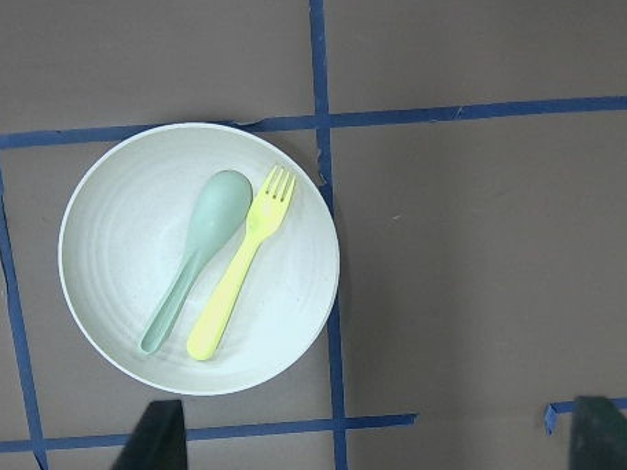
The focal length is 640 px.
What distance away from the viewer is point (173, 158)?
1.539 feet

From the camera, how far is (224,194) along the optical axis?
1.532 ft

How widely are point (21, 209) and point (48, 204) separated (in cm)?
2.1

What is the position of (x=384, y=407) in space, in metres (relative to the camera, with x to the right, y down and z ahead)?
(0.057, 0.138, 0.508)

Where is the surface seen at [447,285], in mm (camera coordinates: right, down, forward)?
(103, 39, 491)

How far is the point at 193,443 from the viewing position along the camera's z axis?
515 millimetres

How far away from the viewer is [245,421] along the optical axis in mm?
512

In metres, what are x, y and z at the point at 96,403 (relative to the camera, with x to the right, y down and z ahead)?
(-0.171, 0.133, 0.509)

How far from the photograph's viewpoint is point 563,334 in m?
0.497

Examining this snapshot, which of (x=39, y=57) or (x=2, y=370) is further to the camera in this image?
(x=2, y=370)

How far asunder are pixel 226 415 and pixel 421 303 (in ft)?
0.589

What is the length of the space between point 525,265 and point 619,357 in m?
0.110

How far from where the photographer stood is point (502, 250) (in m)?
0.486

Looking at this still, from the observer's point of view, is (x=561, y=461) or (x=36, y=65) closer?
(x=36, y=65)

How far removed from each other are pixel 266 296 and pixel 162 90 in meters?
0.169

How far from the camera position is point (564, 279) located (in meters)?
0.489

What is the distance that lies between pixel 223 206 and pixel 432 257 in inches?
6.35

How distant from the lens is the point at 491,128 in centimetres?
47.0

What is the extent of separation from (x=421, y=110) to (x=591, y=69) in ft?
0.413

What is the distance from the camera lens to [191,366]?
0.490m

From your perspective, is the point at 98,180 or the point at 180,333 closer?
the point at 98,180
